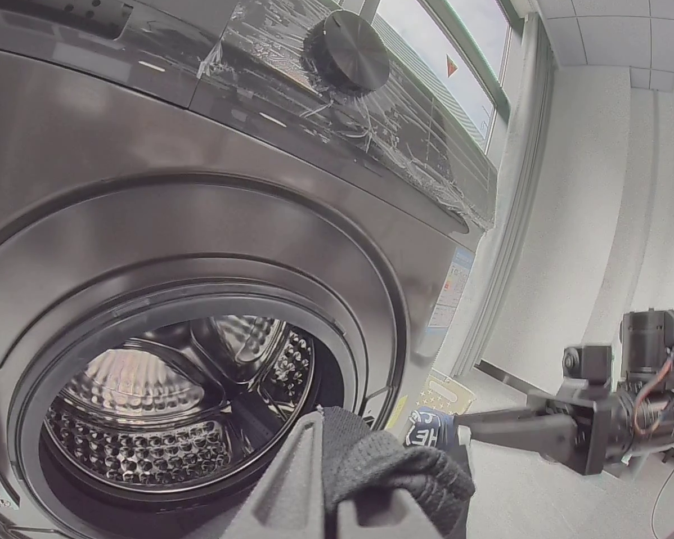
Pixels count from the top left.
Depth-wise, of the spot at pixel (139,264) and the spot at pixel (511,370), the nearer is the spot at pixel (139,264).
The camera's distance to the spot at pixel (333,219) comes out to 8.7 inches.
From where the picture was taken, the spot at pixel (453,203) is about 11.6 inches away.
